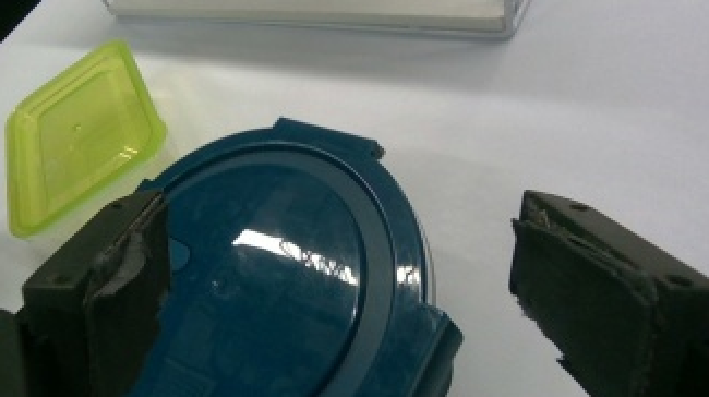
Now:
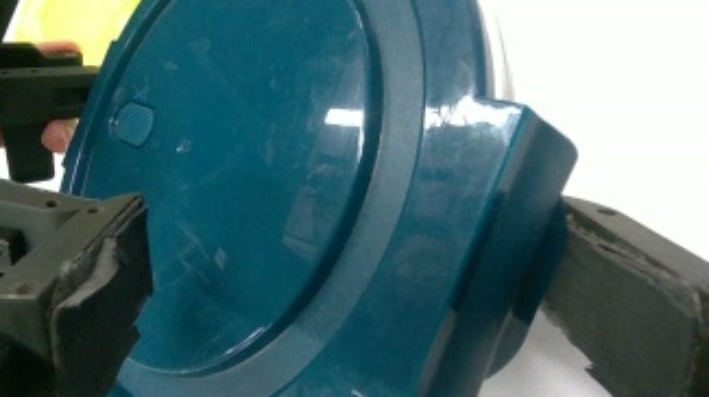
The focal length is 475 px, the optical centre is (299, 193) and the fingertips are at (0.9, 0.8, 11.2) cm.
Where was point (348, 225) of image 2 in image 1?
[344, 352]
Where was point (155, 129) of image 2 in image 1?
[191, 263]
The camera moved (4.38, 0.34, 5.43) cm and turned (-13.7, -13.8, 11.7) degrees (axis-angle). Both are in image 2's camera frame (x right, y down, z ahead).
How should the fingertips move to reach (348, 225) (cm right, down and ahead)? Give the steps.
Same point in image 1: (344, 352)
Lens distortion: small
Without the rotation = (344, 352) rotated by (13.7, 13.8, -11.7) degrees = (480, 215)
Disparity in x = 480 − 348 = 132 px
Pixels from centre = 480 − 299 = 181 px
Depth = (focal length × move right − pixels from centre × move ahead) / disparity = (475 × 4.38 − 181 × 5.43) / 132 = (2080.5 − 982.83) / 132 = 1097.67 / 132 = 8.3 cm
Right of the camera = (x − centre x) × depth / focal length = (348 − 299) × 8.3 / 475 = 0.9 cm
Down from the camera = (y − centre y) × depth / focal length = (225 − 193) × 8.3 / 475 = 0.6 cm
From the fingertips = (right, down, depth) − fingertips = (0.9, 0.6, 8.3) − (0.9, 0.8, 11.2) = (0.0, -0.2, -2.9) cm
Would closing now pinch that exact spot? maybe
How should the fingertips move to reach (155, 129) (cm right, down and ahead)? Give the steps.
Same point in image 1: (191, 263)
Lens distortion: small
Without the rotation = (191, 263) rotated by (13.7, 13.8, -11.7) degrees = (312, 157)
Disparity in x = 312 − 155 = 157 px
Pixels from centre = 312 − 299 = 13 px
Depth = (focal length × move right − pixels from centre × move ahead) / disparity = (475 × 4.38 − 13 × 5.43) / 157 = (2080.5 − 70.59) / 157 = 2009.91 / 157 = 12.8 cm
Right of the camera = (x − centre x) × depth / focal length = (155 − 299) × 12.8 / 475 = -3.9 cm
Down from the camera = (y − centre y) × depth / focal length = (129 − 193) × 12.8 / 475 = -1.7 cm
From the fingertips = (right, down, depth) − fingertips = (-3.9, -1.7, 12.8) − (0.9, 0.8, 11.2) = (-4.8, -2.5, 1.6) cm
Would closing now pinch that exact spot? no
